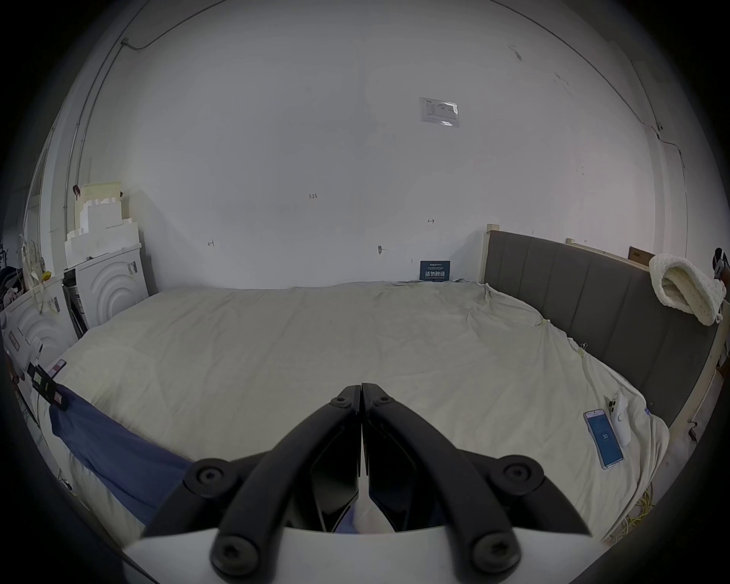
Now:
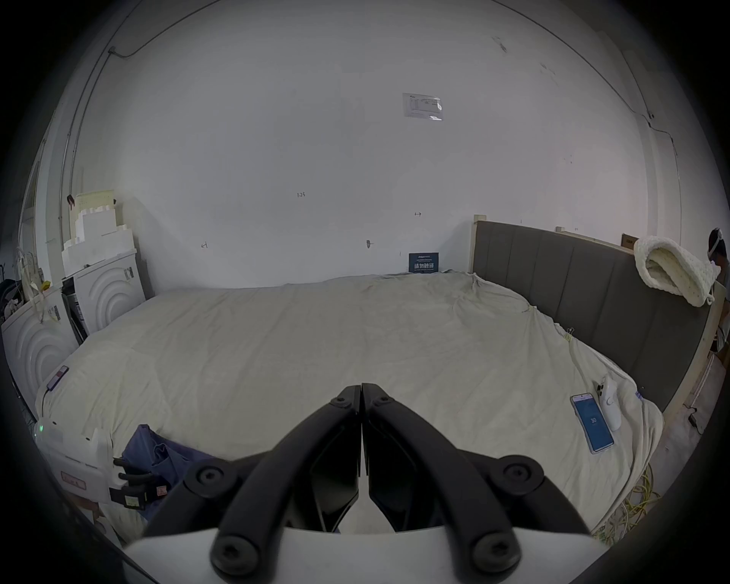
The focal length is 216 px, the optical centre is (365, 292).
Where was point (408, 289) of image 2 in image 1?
[420, 298]
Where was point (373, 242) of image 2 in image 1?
[385, 248]
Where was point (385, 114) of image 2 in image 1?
[401, 118]
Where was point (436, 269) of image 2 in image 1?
[447, 278]
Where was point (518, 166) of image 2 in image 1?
[532, 176]
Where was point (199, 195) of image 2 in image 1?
[208, 192]
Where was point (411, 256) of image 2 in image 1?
[422, 263]
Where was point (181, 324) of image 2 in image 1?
[184, 324]
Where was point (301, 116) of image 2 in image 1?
[315, 116]
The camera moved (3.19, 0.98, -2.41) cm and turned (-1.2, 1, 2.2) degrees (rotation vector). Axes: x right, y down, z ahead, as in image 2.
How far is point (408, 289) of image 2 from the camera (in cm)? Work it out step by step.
Same point in image 1: (420, 298)
Lens distortion: small
Without the rotation = (420, 298) rotated by (1.2, -1, -2.2) degrees = (416, 291)
Parallax in x = 416 - 408 = 8 px, too small to triangulate
Depth ≈ 92.0 cm
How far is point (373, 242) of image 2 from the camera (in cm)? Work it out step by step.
Same point in image 1: (385, 248)
Lens distortion: small
Without the rotation = (385, 248) rotated by (1.2, -1, -2.2) degrees = (379, 243)
Parallax in x = 379 - 373 = 6 px, too small to triangulate
Depth ≈ 113.6 cm
